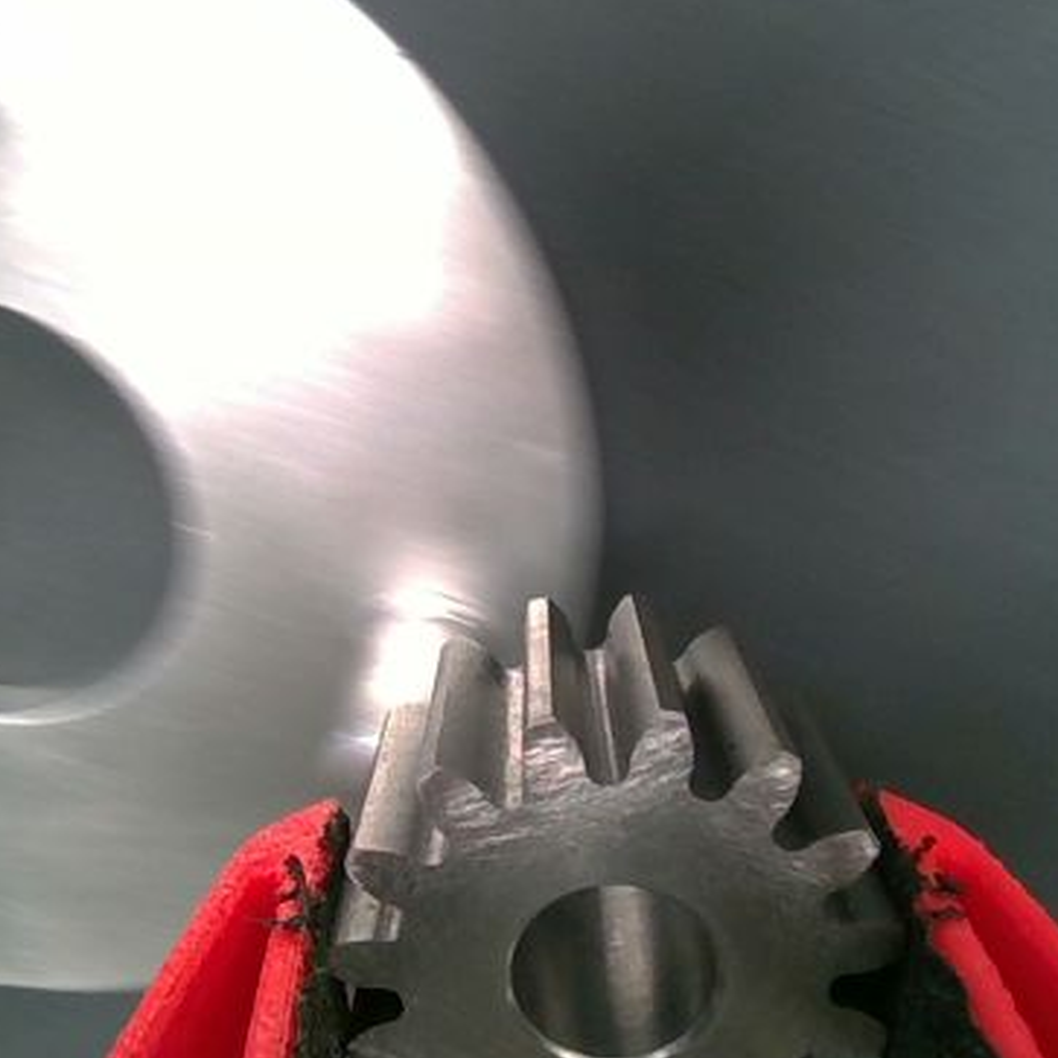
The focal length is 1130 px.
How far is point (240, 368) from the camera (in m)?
0.119
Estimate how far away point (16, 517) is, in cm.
12.9
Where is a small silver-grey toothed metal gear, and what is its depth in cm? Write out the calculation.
Pixel: (610, 1024)
Endpoints: (351, 854), (895, 942)
Apparent size = √((895 - 351)² + (942 - 854)²) = 551 px
True size ≈ 3.9 cm
Depth = focal length · true size / apparent size = 1130 · 3.9 / 551 = 8.0 cm
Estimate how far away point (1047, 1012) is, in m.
0.071
